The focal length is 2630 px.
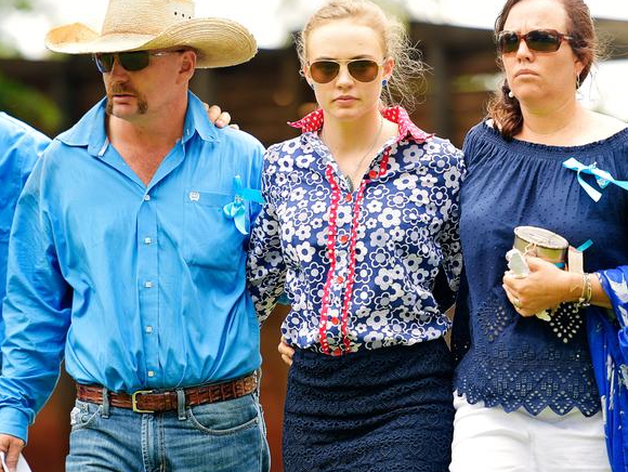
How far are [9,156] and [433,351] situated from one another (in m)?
2.14

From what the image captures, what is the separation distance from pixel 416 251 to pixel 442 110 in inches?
361

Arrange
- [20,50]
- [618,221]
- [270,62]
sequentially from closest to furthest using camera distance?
1. [618,221]
2. [270,62]
3. [20,50]

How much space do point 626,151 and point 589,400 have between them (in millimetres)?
749

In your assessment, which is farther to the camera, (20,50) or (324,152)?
(20,50)

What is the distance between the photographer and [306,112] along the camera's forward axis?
18.3 meters

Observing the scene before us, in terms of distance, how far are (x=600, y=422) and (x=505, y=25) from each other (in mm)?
1309

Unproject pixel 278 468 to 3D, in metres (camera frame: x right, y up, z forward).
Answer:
(-0.28, -1.86, 21.01)

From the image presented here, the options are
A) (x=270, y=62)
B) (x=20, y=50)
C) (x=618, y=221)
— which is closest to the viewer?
(x=618, y=221)

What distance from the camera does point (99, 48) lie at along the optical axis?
8891 mm

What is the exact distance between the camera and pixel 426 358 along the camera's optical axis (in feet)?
27.3

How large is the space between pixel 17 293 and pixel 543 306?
2119mm

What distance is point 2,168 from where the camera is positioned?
9.72 m

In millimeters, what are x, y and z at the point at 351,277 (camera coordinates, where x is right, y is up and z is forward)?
(117, -131, 8265)

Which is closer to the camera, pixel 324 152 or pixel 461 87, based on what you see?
pixel 324 152

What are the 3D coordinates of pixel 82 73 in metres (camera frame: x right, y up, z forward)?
(-1.75, 1.23, 19.91)

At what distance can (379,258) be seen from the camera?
8.27 metres

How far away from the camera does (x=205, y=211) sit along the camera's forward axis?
8882mm

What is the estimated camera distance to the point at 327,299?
27.3ft

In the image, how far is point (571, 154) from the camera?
7.94 metres

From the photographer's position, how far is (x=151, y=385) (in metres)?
8.57

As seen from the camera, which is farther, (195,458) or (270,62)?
(270,62)

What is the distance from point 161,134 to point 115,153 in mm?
217
